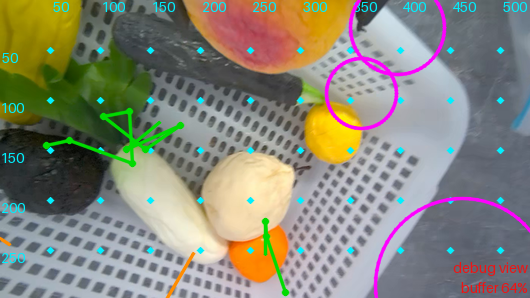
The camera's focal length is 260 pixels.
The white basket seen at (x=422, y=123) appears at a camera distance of 7.6 in.
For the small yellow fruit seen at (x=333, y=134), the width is 1.9 in.
